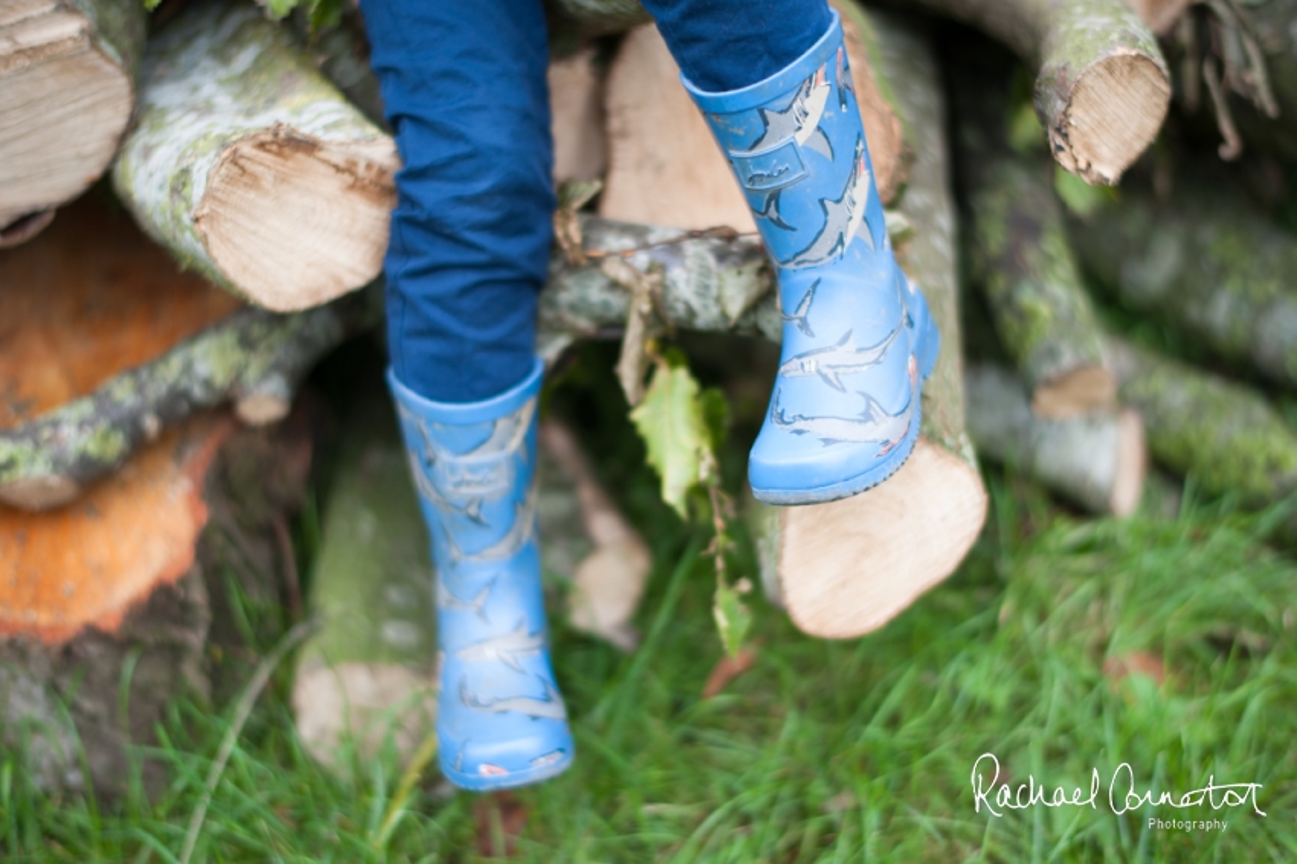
The boot rim @ (774,80) is at a depth of 62.7 centimetres.
In this image, the depth of the cut log end @ (878,541) is roughly 70.6 centimetres.
Along its longest axis, the cut log end @ (878,541) measures 12.2 centimetres.
The object referred to as the blue rubber boot @ (827,283) is roughly 21.3 centimetres long.
The distance from the camera to the blue rubber boot @ (827,283) comes out to 66.9 centimetres.
